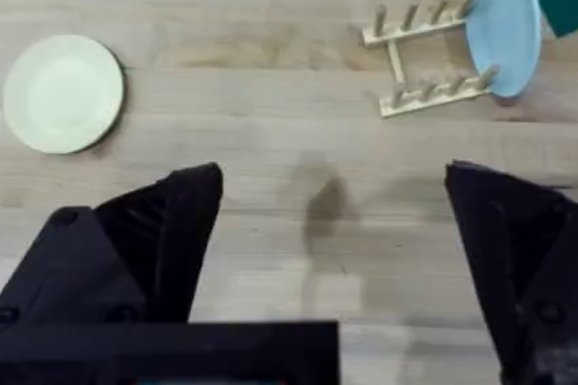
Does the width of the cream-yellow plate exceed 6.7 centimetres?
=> yes
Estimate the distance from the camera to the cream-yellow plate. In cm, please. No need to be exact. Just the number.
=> 46
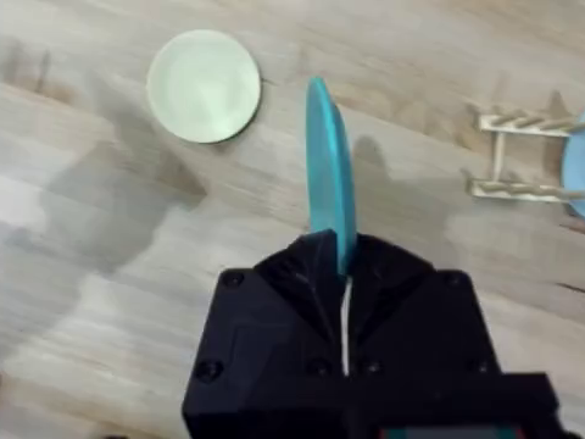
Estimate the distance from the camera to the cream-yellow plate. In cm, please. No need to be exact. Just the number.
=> 46
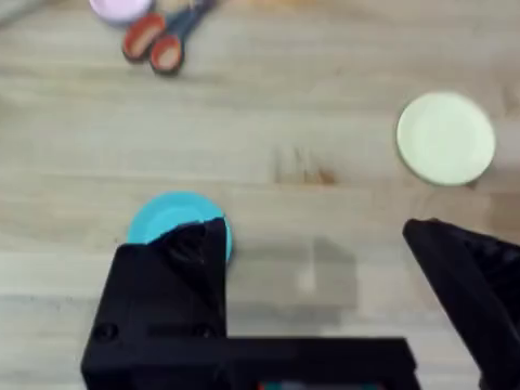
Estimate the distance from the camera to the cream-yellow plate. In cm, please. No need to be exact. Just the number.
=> 47
